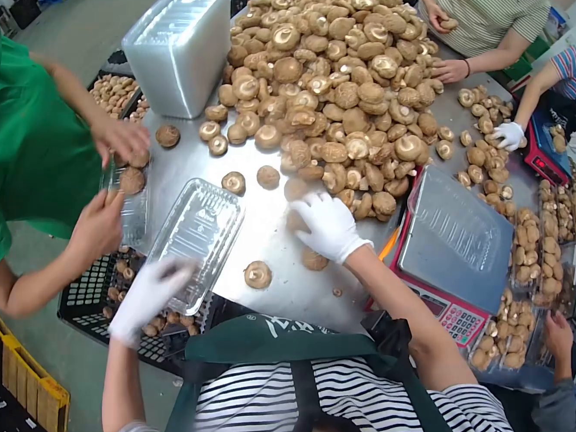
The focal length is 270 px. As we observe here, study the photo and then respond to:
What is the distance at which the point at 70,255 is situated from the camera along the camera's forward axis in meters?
0.281

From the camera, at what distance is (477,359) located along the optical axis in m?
0.443

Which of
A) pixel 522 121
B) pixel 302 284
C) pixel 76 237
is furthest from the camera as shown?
pixel 522 121

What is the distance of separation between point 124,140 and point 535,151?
113.6 cm

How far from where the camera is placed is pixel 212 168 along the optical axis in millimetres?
518

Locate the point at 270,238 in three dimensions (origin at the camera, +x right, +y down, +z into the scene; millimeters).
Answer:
(-33, 43, 509)

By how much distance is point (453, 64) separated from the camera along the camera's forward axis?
1.969 feet

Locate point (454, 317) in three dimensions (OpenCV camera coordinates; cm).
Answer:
(34.4, 20.5, 43.9)

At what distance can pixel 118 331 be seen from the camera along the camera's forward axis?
10.48 inches

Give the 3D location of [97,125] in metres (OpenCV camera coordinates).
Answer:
(-0.350, -0.171, 0.377)

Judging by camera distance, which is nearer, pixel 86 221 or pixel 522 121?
pixel 86 221

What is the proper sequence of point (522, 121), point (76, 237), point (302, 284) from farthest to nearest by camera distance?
1. point (522, 121)
2. point (302, 284)
3. point (76, 237)

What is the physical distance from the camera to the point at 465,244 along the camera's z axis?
432 mm

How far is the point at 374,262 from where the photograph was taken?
14.74 inches

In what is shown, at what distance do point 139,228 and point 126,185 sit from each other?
9.2 centimetres

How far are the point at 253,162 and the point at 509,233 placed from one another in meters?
0.599

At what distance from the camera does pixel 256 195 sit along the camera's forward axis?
0.519 metres

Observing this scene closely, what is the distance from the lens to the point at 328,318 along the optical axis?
493mm

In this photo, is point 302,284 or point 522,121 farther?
point 522,121

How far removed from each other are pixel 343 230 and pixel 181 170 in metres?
0.348

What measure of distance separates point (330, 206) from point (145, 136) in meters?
0.354

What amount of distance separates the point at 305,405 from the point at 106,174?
0.572 metres
